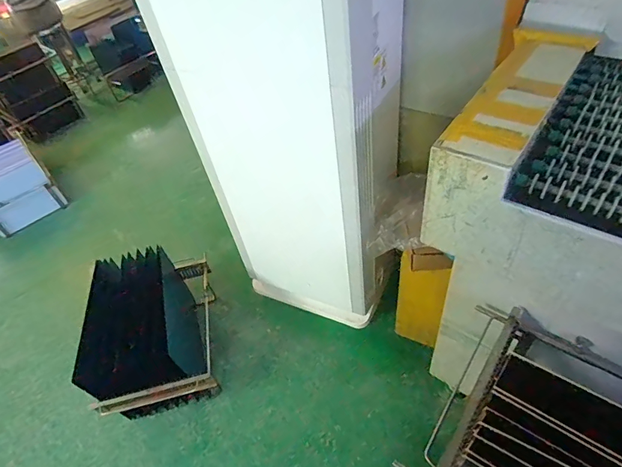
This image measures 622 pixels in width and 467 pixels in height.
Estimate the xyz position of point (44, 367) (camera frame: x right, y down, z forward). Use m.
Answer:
(-1.210, 0.609, 1.786)

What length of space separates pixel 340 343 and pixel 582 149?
3.842 ft

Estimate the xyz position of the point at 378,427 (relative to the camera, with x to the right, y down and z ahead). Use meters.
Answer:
(0.242, 0.699, 1.415)

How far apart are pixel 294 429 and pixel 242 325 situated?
53.6cm

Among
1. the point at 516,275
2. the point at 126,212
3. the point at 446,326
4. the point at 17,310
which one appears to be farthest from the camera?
the point at 126,212

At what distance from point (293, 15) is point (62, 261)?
2.170 metres

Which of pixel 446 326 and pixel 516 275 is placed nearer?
pixel 516 275

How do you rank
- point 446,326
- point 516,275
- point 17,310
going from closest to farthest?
point 516,275 → point 446,326 → point 17,310

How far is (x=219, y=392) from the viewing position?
1.581m

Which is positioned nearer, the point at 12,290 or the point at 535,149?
the point at 535,149

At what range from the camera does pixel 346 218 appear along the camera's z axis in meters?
1.285

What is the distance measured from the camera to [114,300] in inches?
57.14

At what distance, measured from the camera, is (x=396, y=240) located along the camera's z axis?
1.223 metres

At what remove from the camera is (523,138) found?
72.9 cm

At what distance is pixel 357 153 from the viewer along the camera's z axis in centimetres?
106.9

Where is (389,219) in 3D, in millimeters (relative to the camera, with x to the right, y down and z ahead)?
(257, -44, 1286)

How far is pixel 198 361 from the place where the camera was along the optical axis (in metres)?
1.526

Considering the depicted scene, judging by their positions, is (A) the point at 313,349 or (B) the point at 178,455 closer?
(B) the point at 178,455

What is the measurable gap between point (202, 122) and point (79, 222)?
5.864 ft

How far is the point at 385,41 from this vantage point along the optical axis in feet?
3.364

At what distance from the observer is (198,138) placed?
1.289 m

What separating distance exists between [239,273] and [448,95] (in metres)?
1.270

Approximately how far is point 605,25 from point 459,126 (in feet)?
2.123
